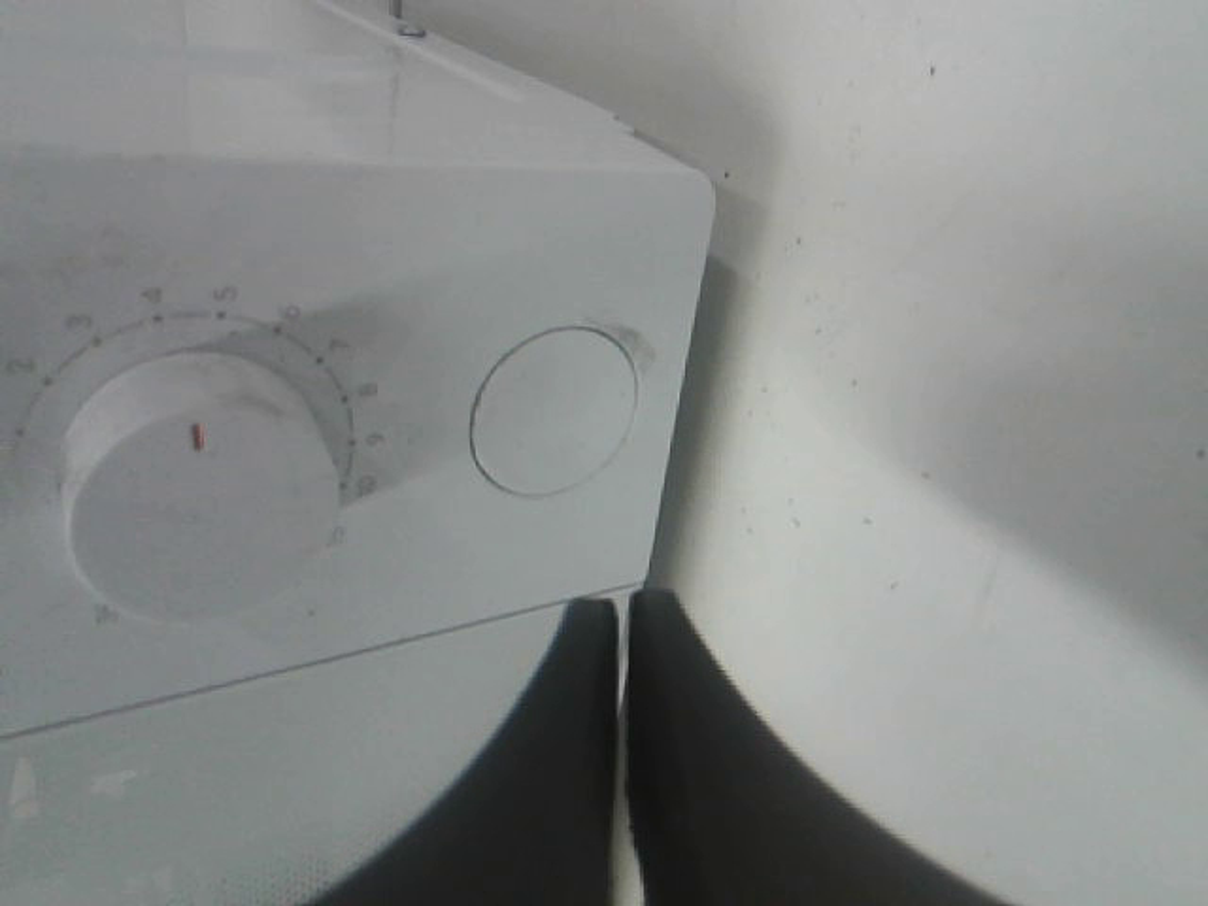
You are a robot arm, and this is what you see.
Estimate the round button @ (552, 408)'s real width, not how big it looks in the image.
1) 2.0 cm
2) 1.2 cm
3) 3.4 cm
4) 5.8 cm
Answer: 3
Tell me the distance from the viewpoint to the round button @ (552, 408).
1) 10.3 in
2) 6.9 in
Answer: 2
